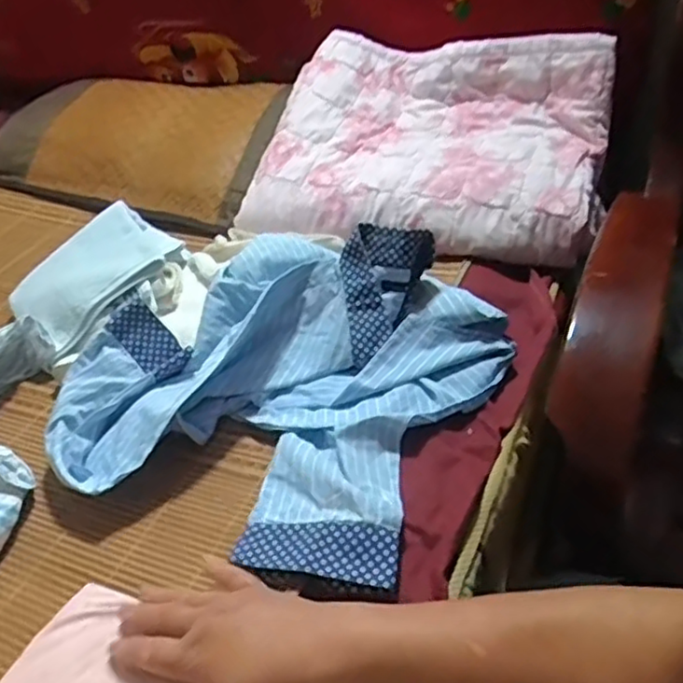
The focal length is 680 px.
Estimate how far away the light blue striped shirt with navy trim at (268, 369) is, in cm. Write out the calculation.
Opposite edges: (57, 394), (398, 564)
True size ~ 36.5 cm
Apparent size = sqrt((398 - 57)**2 + (564 - 394)**2) = 381 px
Depth = focal length * true size / apparent size = 680 * 36.5 / 381 = 65.1 cm
